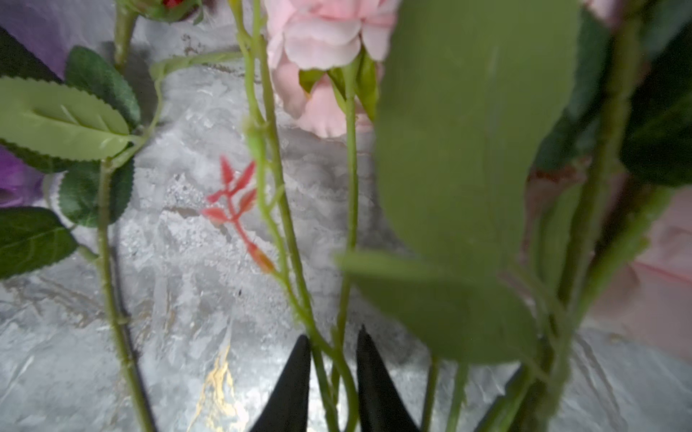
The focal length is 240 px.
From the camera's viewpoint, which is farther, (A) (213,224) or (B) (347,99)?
(A) (213,224)

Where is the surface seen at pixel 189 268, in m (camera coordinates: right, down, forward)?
(-0.074, 0.028, 0.124)

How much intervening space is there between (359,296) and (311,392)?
0.158 feet

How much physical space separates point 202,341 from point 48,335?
3.32 inches

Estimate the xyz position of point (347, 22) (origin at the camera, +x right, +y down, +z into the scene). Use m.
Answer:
(0.004, -0.055, 0.076)

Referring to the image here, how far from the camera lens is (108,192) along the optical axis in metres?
0.116

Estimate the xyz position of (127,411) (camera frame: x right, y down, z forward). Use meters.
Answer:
(-0.104, 0.096, 0.122)

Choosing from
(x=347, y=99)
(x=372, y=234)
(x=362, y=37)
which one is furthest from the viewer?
(x=372, y=234)

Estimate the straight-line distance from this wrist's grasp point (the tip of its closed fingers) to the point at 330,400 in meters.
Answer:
0.037

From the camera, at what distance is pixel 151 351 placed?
123 mm

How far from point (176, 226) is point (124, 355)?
6.6cm

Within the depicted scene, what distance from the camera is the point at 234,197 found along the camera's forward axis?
124mm

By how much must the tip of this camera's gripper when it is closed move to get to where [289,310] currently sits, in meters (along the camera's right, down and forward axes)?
(-0.021, -0.004, 0.025)

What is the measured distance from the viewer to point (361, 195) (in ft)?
0.394

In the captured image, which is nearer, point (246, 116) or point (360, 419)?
point (360, 419)

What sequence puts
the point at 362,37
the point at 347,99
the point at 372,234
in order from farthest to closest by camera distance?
the point at 372,234 → the point at 347,99 → the point at 362,37

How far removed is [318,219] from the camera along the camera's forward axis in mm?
121

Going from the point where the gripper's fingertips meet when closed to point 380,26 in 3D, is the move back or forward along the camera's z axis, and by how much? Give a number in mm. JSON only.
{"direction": "back", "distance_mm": 19}

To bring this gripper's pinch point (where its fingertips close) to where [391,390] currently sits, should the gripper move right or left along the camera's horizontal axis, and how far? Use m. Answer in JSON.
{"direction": "right", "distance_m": 0.017}

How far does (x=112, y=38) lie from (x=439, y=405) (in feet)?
0.806

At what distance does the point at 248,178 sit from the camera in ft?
0.408

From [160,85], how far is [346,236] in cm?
12.5

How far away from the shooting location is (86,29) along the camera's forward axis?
135 millimetres

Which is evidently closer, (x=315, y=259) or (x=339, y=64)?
(x=339, y=64)

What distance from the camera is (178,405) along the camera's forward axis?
0.394ft

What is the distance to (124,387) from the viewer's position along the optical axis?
12.3cm
